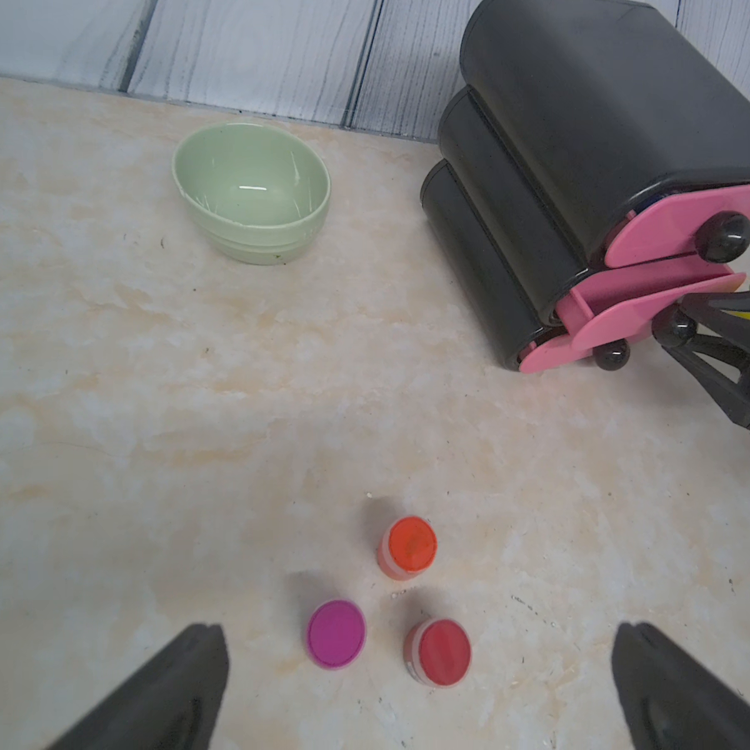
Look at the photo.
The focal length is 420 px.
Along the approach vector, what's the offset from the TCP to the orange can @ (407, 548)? about 122 mm
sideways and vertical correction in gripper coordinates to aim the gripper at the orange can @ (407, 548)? right by 2 mm, down by 102 mm
